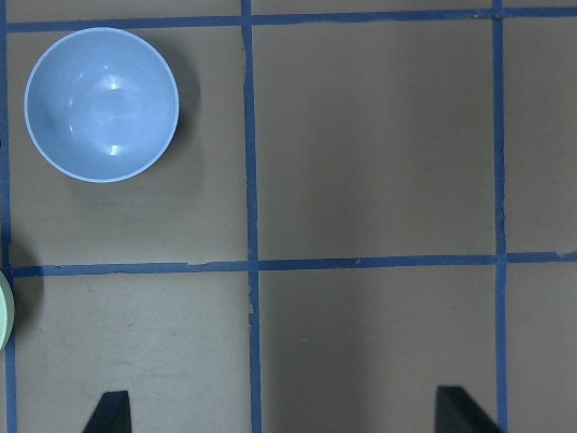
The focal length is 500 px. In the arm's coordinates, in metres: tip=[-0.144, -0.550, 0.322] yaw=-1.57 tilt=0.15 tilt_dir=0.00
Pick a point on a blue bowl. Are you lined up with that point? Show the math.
Blue bowl: at (100, 102)
Going straight down, the gripper lands at: (256, 292)
Gap right in the image ~ -0.148 m
Gap up in the image ~ 0.186 m
Image right, in the arm's axes = (cos(yaw), sin(yaw)) = (cos(-1.57), sin(-1.57)) = (0.001, -1.000)
Image up, in the arm's axes = (-sin(yaw), cos(yaw)) = (1.000, 0.001)
Move = gap right * image right + gap up * image up = -0.148 * (0.001, -1.000) + 0.186 * (1.000, 0.001) = (0.186, 0.148) m
Goal = tip + move = (-0.144, -0.550) + (0.186, 0.148) = (0.042, -0.402) m
Distance to move = sqrt(0.186**2 + 0.148**2) = 0.238 m
Lined up (within 0.02 m)? 0.238 >= 0.02, so no
